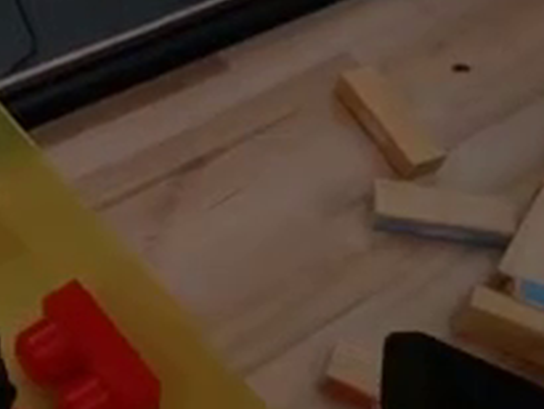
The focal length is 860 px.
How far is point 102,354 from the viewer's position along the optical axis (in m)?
0.351

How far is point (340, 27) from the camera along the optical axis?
22.70 inches

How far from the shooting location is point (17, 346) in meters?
0.359

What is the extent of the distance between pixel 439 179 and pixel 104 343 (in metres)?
0.239

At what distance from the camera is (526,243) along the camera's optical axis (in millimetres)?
479

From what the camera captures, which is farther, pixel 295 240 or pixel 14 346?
pixel 295 240

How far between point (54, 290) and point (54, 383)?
1.59 inches

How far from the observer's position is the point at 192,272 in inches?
17.00

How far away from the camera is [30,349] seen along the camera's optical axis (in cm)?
35.5

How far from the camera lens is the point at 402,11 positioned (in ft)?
1.970

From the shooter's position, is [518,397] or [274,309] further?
[274,309]

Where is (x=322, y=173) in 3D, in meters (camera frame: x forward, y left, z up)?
(0.494, -0.026, 0.017)

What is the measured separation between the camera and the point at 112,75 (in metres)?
0.486

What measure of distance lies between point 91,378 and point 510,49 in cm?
38.2

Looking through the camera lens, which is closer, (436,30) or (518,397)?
(518,397)

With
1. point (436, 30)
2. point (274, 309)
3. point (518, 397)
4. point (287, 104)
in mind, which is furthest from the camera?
point (436, 30)

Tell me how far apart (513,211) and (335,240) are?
99mm

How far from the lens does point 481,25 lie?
612 mm

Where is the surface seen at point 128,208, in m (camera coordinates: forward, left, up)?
(0.447, 0.076, -0.002)

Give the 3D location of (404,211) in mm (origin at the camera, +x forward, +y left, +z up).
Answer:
(477, -68, -4)

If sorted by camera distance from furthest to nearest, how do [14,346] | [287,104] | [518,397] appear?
[287,104] > [14,346] > [518,397]

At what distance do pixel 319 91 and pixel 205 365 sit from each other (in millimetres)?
241

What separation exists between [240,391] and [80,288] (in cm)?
8.8
